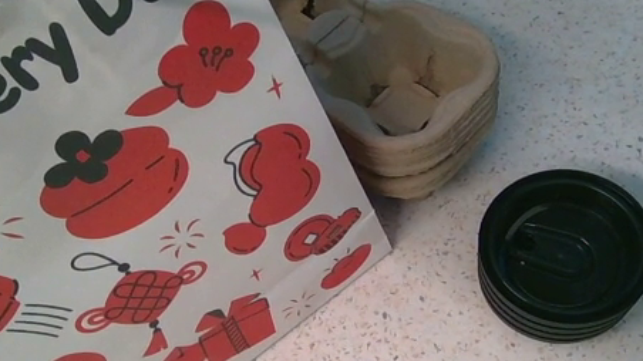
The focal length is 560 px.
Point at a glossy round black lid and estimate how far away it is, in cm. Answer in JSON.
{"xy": [566, 252], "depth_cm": 30.7}
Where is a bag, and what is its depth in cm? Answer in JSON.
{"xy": [127, 199], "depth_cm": 21.8}
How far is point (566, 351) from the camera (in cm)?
32.2
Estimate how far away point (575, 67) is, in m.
0.409
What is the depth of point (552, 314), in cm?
27.9
